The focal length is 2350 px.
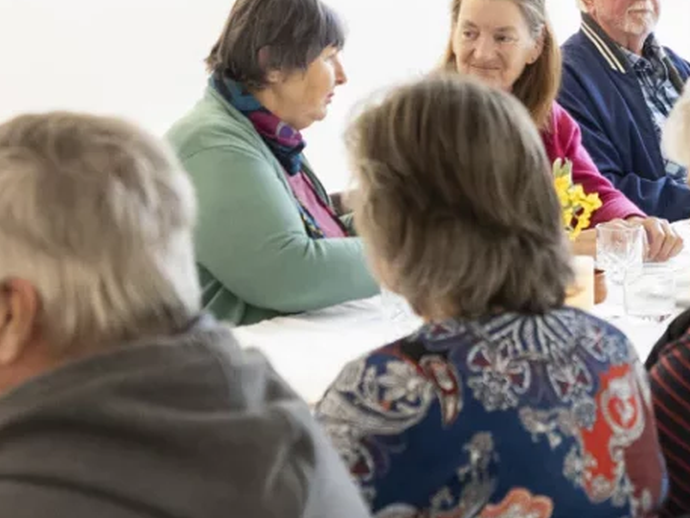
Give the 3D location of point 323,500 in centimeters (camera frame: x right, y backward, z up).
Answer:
(-2, -185, -19)

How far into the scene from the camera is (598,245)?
4.01 metres

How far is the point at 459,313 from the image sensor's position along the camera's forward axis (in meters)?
2.41

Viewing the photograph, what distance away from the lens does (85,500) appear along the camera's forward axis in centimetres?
174

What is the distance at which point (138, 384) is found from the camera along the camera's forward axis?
70.3 inches

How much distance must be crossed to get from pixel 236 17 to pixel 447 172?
1.91 meters

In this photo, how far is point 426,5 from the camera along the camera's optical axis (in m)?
7.41

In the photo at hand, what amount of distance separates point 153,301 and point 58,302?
75 millimetres

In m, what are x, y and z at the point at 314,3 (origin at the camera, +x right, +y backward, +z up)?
(-0.05, -4.27, 0.46)

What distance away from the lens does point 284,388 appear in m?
1.89

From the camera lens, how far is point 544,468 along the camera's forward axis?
89.2 inches

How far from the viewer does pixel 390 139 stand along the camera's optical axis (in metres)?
2.47

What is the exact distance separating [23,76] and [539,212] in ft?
12.4

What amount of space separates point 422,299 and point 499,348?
164 mm

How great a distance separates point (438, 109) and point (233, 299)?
1755 mm

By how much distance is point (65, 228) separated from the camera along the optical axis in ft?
6.16

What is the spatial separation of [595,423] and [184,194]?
56cm

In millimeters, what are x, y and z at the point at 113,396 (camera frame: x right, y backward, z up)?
(-173, -1767, -103)
